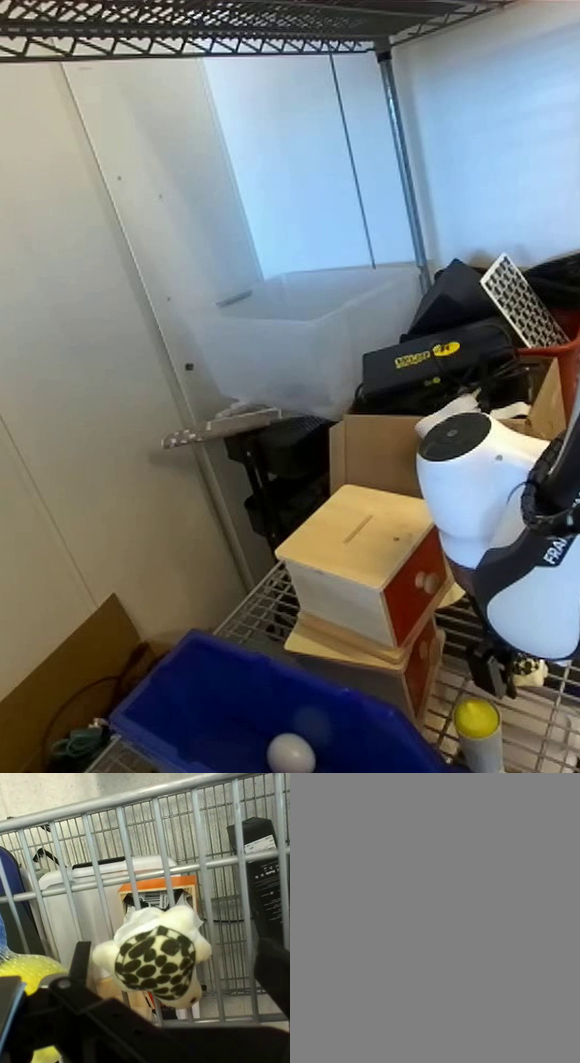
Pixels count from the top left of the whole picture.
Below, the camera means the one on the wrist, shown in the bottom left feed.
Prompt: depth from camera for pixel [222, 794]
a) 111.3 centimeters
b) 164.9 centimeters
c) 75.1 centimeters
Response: c

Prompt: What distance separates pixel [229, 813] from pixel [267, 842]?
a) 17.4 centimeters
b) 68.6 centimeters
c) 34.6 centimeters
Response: a

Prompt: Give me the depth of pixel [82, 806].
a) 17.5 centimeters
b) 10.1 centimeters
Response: a

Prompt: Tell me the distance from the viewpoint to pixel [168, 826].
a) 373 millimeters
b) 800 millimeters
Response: b

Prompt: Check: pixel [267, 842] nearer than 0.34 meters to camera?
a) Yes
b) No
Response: b

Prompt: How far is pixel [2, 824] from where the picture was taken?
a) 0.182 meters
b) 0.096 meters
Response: a

